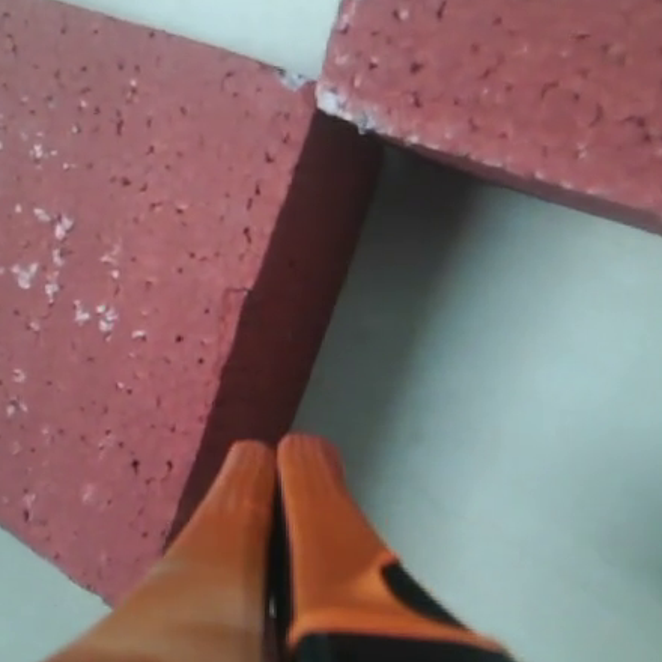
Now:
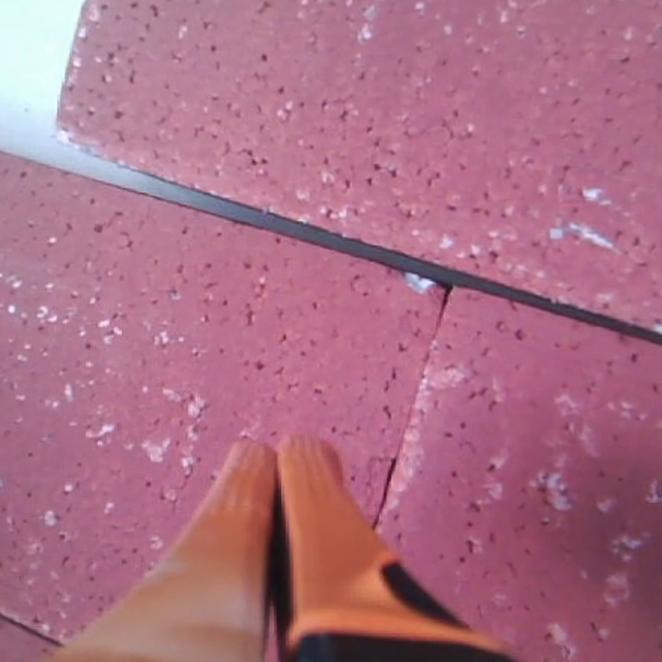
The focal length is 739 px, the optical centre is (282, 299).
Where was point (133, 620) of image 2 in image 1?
on the gripper
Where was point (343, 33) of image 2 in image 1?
out of view
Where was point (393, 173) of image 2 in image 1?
out of view
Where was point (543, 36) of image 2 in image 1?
out of view
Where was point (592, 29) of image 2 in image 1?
out of view
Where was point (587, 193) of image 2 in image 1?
out of view
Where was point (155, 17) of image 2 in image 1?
out of view
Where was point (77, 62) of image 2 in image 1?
out of view
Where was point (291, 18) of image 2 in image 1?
out of view
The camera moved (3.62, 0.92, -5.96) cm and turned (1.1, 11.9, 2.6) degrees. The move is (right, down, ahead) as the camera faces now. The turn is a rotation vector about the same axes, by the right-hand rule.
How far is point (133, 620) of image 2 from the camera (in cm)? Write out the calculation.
In image 1: it moves with the camera, so can't triangulate
Depth by eye ≈ 6.8 cm
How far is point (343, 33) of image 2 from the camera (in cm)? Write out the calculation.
In image 1: out of view, so can't triangulate
Depth by eye ≈ 17.1 cm
